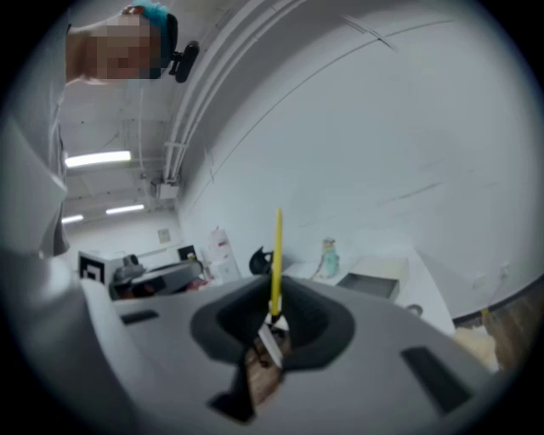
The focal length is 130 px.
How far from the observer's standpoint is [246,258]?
158.3 cm

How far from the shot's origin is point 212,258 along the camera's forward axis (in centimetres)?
173.1

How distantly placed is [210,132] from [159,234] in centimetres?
492.2

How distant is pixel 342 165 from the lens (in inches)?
28.49

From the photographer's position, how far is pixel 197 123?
137.7cm

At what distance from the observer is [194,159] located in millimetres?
2425

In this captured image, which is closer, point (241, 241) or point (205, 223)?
point (241, 241)

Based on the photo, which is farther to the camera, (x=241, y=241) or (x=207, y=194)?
(x=207, y=194)

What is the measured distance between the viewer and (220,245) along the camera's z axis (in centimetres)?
172.2

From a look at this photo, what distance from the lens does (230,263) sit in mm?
1738

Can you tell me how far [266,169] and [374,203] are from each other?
2.948 feet

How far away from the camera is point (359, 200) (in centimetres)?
69.5

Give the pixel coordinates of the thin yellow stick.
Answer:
(276,250)

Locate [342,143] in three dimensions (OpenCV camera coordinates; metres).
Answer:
(0.437, -0.448, 0.695)

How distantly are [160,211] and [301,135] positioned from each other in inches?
248.57

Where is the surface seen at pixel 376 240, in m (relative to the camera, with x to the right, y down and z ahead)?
(0.620, 0.160, 0.649)

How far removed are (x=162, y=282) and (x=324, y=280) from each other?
721mm

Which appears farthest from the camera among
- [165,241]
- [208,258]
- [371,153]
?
[165,241]
